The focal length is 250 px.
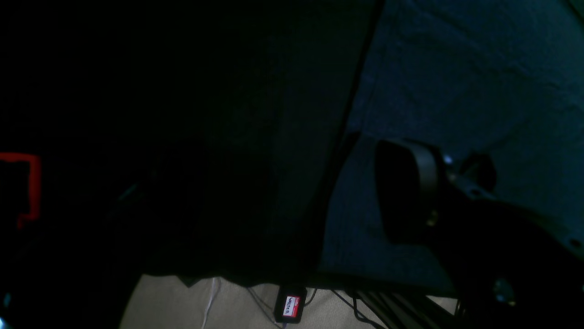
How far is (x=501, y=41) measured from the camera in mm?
241

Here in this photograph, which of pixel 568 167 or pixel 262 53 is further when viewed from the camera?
pixel 568 167

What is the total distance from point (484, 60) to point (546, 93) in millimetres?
100

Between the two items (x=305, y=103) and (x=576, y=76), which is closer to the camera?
(x=305, y=103)

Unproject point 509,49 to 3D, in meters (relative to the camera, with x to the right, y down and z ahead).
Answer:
(0.214, -0.118, 0.245)

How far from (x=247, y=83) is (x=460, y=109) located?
0.20 meters

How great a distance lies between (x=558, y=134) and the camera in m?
0.27

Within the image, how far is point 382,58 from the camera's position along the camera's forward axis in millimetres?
201

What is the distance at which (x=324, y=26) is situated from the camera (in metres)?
0.19

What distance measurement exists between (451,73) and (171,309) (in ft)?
3.27

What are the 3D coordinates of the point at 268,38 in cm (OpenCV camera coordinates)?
(-2.0, -9.2, 17.6)

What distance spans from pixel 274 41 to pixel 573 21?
0.37 metres

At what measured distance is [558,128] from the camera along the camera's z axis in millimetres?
273

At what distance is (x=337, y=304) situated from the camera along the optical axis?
3.183ft

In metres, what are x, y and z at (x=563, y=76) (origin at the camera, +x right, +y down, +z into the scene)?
(0.302, -0.102, 0.274)

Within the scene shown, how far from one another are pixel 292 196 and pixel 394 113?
0.11 metres

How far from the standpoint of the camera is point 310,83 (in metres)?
0.19

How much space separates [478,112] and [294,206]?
20.1cm

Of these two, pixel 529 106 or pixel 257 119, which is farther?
pixel 529 106

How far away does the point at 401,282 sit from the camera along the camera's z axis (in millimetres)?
222

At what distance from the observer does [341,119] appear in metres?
0.20
